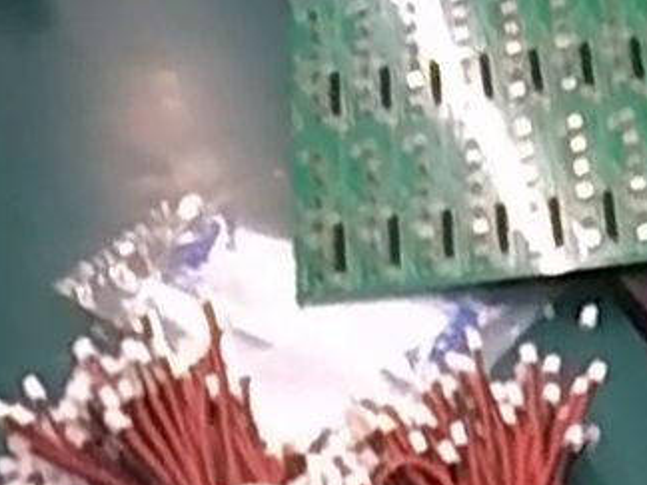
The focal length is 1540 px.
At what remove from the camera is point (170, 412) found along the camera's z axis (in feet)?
1.551

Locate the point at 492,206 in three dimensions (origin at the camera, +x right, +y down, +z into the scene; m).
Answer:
(0.069, -0.015, 0.626)

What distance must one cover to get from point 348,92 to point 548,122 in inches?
3.52

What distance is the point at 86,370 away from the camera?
19.16 inches

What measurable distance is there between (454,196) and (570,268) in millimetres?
57

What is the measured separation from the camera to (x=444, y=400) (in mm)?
510

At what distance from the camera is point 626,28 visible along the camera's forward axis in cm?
67.2

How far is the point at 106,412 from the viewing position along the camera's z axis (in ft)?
1.558

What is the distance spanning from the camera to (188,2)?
987 millimetres

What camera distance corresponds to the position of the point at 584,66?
66.5 cm

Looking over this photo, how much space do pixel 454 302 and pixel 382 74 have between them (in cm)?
12.3

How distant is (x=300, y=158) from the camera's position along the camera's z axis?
2.176 ft

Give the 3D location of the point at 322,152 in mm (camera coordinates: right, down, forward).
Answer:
(0, -38, 660)

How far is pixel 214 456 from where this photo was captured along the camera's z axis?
0.464 meters

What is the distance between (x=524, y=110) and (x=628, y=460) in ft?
0.607

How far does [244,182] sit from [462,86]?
11.0 centimetres

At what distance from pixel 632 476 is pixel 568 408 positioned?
3.4cm

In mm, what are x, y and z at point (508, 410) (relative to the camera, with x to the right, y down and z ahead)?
(63, 57, 523)
